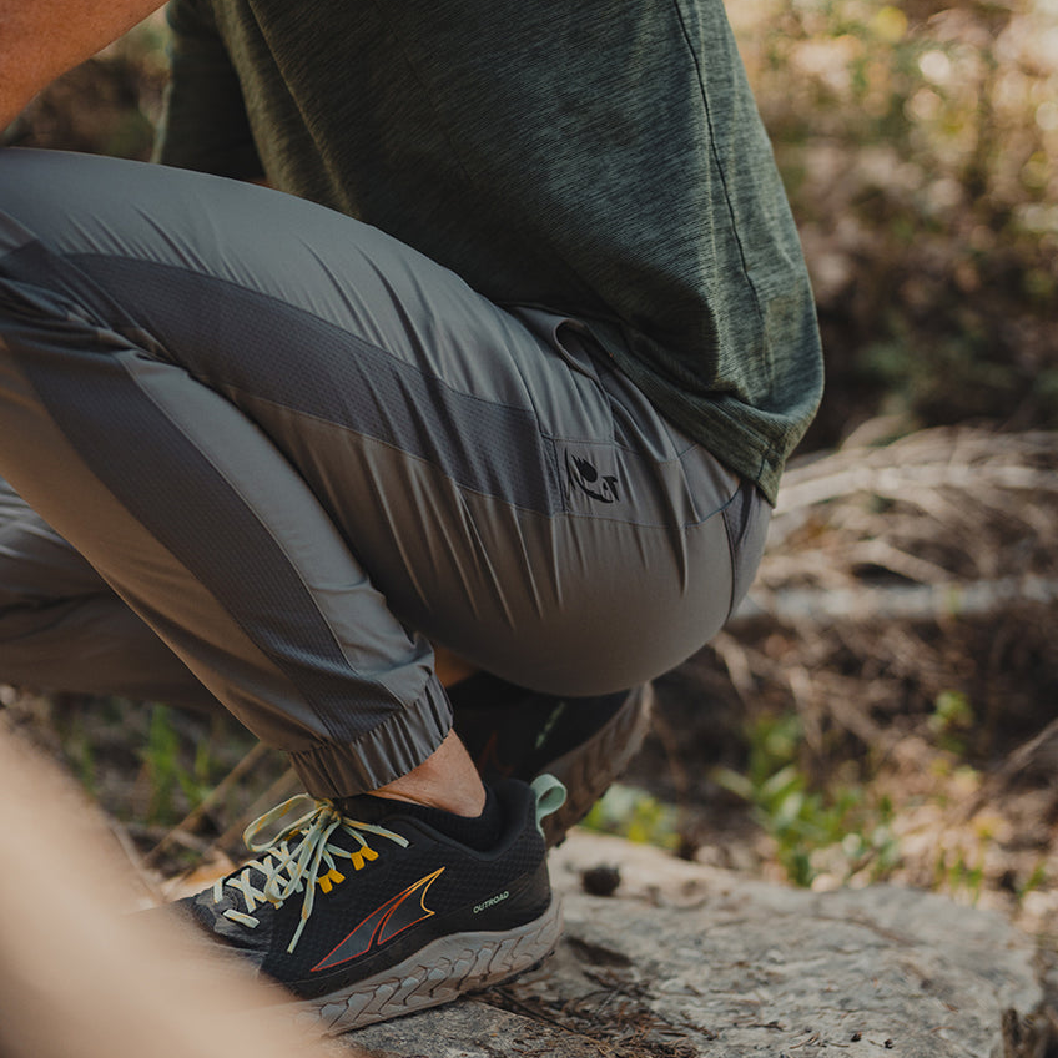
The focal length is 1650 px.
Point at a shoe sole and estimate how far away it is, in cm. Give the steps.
Location: (442, 973)
Edges: (322, 1018), (562, 926)
Apparent size = √((562 - 322)² + (1018 - 926)²) = 257 px
Actual size ≈ 16.6 cm
Depth = focal length · actual size / apparent size = 1650 · 16.6 / 257 = 106.6 cm
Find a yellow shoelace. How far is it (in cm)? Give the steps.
Location: (298, 857)
Edges: (221, 912), (368, 822)
Apparent size = √((368 - 221)² + (912 - 822)²) = 172 px
Actual size ≈ 10.9 cm
Depth = focal length · actual size / apparent size = 1650 · 10.9 / 172 = 104.6 cm
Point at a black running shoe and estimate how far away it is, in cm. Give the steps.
Location: (387, 906)
Edges: (185, 910), (548, 891)
Apparent size = √((548 - 185)² + (910 - 891)²) = 363 px
Actual size ≈ 22.9 cm
Depth = focal length · actual size / apparent size = 1650 · 22.9 / 363 = 104.1 cm
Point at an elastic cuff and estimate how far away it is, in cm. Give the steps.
Location: (378, 750)
Edges: (305, 787), (451, 711)
Apparent size = √((451 - 305)² + (787 - 711)²) = 165 px
Actual size ≈ 10.1 cm
Depth = focal length · actual size / apparent size = 1650 · 10.1 / 165 = 101.0 cm
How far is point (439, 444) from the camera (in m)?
1.008
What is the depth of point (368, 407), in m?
0.993
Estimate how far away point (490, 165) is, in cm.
104.6
